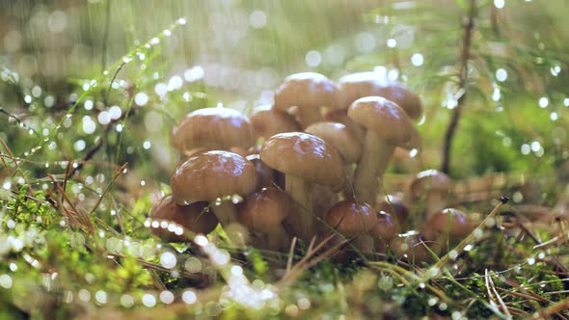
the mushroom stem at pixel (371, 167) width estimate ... 1.8 cm
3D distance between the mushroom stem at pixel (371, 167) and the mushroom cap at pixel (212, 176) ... 12.3 cm
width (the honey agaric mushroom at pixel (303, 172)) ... 3.9 cm
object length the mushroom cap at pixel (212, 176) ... 4.5 cm
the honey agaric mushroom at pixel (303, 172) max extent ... 5.5 cm
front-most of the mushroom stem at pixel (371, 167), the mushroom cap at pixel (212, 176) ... The mushroom cap
